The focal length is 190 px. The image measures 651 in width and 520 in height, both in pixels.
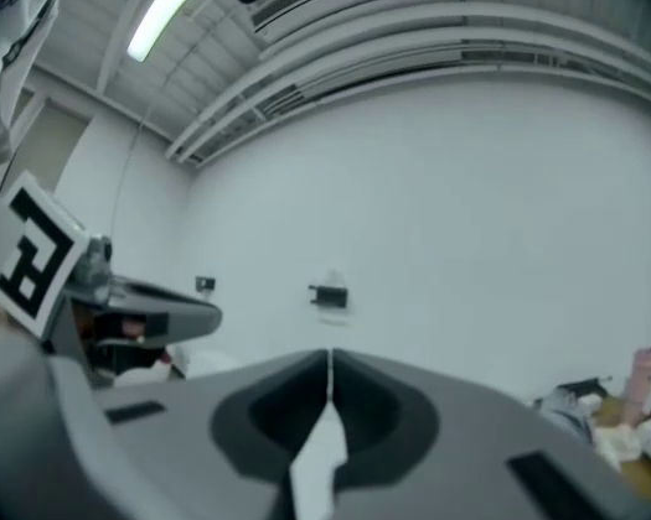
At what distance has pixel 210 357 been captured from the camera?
0.88 m

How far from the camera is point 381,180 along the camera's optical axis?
92.1 cm

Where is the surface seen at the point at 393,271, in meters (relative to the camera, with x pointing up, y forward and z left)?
(-0.053, 0.805, -0.306)

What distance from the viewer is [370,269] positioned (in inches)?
33.82

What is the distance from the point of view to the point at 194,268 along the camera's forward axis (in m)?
1.66

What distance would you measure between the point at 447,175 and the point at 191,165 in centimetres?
313.8

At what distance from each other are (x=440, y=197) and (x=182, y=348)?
7.977 feet

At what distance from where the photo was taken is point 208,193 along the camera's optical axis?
185.8cm

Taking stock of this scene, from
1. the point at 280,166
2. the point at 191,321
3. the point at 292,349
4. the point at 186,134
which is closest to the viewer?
the point at 191,321

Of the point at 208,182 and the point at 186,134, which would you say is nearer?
the point at 186,134

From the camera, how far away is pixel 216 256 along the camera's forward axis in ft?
4.88

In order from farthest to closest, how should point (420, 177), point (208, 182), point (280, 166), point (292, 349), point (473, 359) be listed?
1. point (208, 182)
2. point (280, 166)
3. point (292, 349)
4. point (420, 177)
5. point (473, 359)

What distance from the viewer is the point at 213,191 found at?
1.81 m

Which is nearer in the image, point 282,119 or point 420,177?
point 420,177

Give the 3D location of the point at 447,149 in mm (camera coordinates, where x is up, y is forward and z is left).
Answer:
(580, 783, -632)

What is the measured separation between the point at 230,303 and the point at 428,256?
1314 millimetres

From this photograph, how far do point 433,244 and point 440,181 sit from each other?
0.33 m

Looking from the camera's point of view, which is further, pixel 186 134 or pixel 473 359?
pixel 186 134

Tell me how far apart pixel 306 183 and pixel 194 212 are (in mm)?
1681

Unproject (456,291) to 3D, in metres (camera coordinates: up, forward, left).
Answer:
(-0.130, 0.663, -0.537)

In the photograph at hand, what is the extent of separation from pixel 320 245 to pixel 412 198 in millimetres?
530

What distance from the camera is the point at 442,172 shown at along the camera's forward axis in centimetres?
77.9

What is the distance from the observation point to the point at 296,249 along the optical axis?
108.1 cm
